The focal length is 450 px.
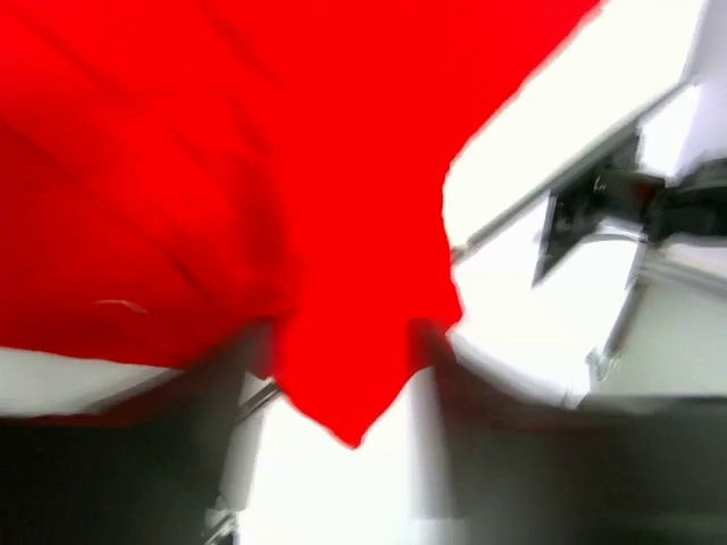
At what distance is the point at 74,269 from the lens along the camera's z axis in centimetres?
17.1

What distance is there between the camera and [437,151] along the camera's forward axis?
293mm

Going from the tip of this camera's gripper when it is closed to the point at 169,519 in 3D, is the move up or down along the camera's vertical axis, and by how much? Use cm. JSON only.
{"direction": "down", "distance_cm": 2.4}

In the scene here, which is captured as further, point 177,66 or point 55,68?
point 177,66

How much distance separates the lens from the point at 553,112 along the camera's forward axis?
38.8 cm

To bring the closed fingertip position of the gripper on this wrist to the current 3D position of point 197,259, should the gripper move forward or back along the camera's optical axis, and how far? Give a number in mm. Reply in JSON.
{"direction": "forward", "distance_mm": 53}

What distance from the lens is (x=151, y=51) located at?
0.159 metres

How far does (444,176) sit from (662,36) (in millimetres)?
387

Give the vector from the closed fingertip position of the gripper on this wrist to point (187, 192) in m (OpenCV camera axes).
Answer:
(-0.066, -0.053, 0.040)

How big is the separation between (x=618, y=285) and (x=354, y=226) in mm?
697

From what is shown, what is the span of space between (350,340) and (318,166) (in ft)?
0.406

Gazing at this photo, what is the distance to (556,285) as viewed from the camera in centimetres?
55.5

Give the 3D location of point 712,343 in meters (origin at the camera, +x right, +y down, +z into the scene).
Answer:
(0.656, 0.122, 0.808)

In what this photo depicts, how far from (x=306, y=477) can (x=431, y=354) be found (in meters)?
0.266

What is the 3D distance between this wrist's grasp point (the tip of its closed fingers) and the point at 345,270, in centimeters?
12.5

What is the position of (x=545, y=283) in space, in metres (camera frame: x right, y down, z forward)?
(0.226, 0.008, 0.526)

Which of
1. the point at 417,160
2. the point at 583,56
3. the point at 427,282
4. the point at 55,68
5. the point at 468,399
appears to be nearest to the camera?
the point at 468,399

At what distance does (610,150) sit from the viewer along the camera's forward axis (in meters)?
0.485

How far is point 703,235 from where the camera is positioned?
40.9 cm

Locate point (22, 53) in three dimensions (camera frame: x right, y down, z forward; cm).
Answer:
(-10.3, -6.9, 13.7)

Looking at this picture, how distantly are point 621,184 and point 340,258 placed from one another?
0.362 meters

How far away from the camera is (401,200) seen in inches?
11.23

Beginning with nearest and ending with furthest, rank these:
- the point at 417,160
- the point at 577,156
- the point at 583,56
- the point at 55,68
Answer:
the point at 55,68, the point at 417,160, the point at 583,56, the point at 577,156

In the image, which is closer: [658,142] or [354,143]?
[354,143]

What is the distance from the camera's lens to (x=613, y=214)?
477 mm

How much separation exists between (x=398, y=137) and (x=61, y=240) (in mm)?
181

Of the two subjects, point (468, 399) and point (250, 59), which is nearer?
point (468, 399)
